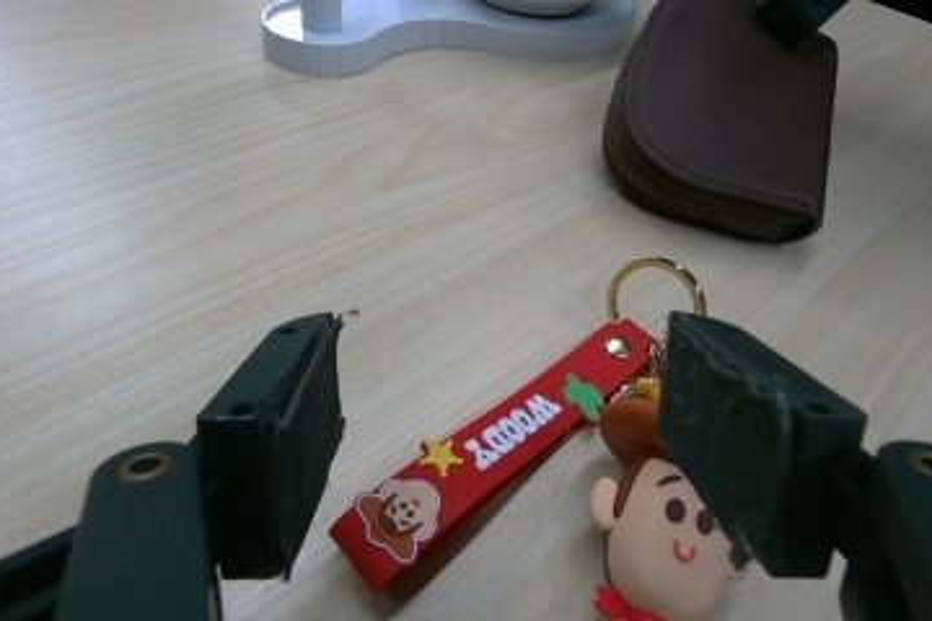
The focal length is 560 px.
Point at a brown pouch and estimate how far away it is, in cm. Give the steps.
Pixel: (721, 109)
Edges: (609, 106), (830, 128)
Size in the image = sqrt((830 - 609)^2 + (128 - 106)^2) = 222 px
Actual size: about 9.0 cm
Depth = focal length * actual size / size in the image = 560 * 9.0 / 222 = 22.7 cm
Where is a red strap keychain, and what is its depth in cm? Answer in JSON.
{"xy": [399, 518], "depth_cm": 11.7}
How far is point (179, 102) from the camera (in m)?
0.238
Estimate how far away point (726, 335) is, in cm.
8.7
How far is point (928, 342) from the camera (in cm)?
19.6
